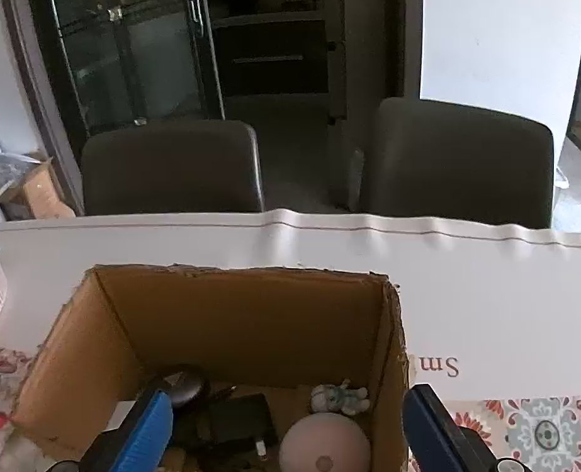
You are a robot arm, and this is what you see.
Q1. 20 in — is pixel 500,33 closer than that to the camera?
A1. no

Q2. What's the camera depth reading for pixel 413,27?
A2. That's 41.4 in.

Q3. how far is pixel 385,360 from pixel 422,73 in real life
A3. roughly 45.8 in

Q4. Roughly how much farther back than pixel 493,123 is pixel 422,73?
A4. Around 20.7 in, I think.

Q5. What is the distance between the camera and pixel 238,94?
A5. 124.6 in or so.

